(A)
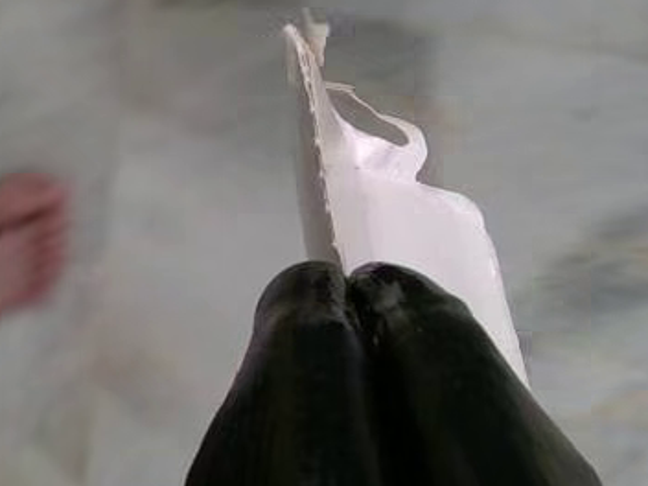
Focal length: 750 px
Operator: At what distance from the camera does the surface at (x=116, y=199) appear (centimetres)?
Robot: 78.8 cm
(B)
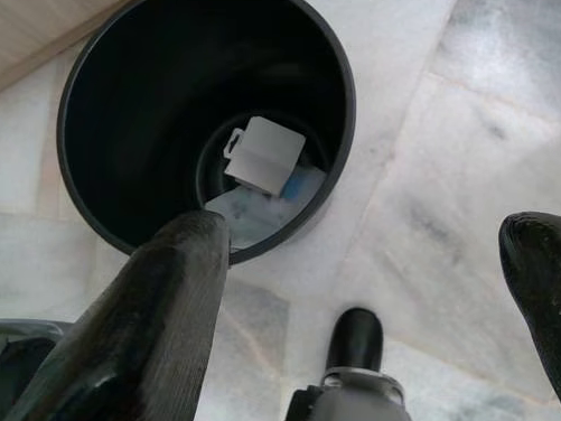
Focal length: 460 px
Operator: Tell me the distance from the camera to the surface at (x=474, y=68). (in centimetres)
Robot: 66.0 cm
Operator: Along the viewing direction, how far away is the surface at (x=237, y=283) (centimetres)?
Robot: 67.8 cm
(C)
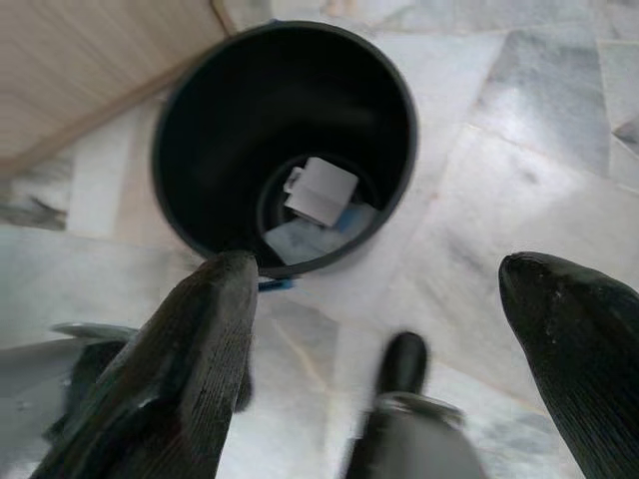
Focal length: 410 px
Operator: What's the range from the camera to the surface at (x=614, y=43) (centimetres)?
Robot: 66.8 cm
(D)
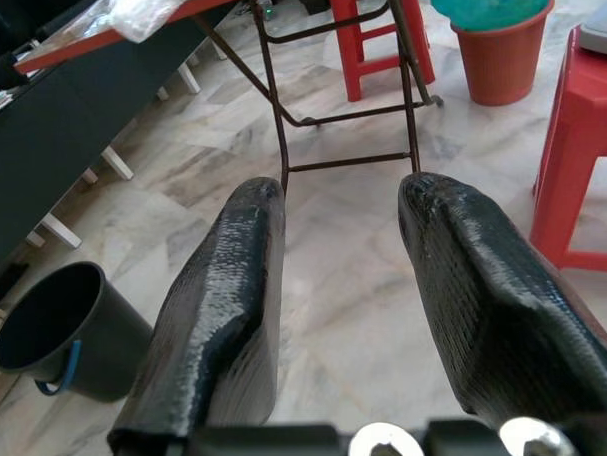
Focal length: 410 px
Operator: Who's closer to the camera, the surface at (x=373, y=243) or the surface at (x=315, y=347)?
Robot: the surface at (x=315, y=347)
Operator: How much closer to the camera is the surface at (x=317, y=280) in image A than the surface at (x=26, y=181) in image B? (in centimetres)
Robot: 69.2 cm
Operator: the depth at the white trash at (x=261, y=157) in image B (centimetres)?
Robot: 66.7 cm
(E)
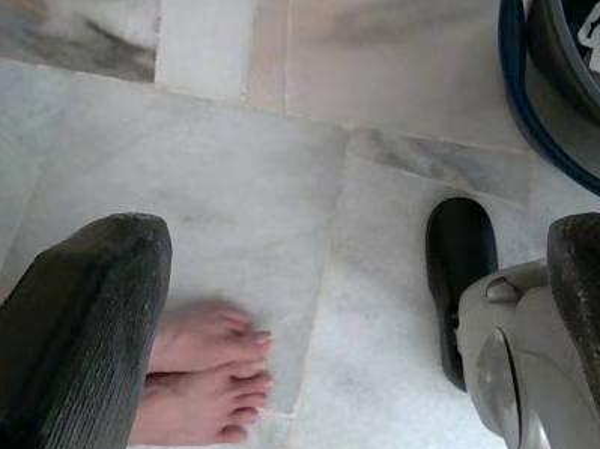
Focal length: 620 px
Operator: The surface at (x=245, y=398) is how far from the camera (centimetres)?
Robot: 64.5 cm
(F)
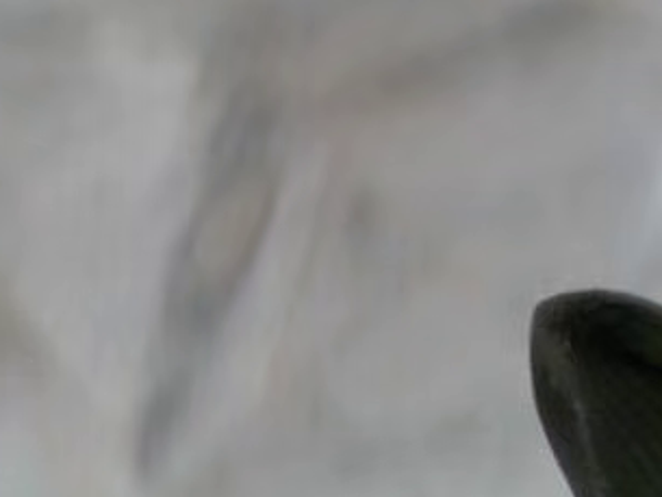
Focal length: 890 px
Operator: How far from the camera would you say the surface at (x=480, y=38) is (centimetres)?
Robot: 89.9 cm
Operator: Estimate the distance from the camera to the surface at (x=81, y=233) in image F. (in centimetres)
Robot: 82.9 cm
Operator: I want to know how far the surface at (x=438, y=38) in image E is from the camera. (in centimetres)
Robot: 64.8 cm
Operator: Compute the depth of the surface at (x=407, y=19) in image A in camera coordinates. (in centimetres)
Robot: 79.3 cm
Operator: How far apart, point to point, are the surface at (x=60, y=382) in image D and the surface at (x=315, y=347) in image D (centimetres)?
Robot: 56.9 cm
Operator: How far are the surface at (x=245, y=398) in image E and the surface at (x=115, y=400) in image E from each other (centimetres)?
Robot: 58.9 cm
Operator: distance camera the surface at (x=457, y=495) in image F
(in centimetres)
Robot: 73.1 cm
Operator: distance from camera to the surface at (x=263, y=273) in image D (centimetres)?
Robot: 6.1 cm
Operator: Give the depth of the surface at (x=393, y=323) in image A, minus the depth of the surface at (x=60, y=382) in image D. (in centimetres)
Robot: -81.9 cm
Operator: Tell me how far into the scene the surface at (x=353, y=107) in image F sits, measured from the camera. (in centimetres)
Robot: 87.2 cm
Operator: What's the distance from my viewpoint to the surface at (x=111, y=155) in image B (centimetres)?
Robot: 50.6 cm
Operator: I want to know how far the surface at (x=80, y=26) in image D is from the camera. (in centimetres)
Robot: 72.7 cm
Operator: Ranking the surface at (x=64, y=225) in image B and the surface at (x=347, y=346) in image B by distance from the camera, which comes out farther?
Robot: the surface at (x=64, y=225) in image B
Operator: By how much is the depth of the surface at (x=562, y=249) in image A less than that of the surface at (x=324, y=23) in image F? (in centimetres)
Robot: 22.4 cm
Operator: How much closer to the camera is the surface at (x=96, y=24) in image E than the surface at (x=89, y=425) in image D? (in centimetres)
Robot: 32.3 cm
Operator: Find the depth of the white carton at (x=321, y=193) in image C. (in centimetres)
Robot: 66.8 cm
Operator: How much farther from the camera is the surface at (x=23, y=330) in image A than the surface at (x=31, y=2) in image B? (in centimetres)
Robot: 16.0 cm
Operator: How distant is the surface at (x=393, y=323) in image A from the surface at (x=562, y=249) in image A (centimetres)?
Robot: 63.8 cm
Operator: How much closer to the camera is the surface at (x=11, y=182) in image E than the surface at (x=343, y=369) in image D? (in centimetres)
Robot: 17.9 cm
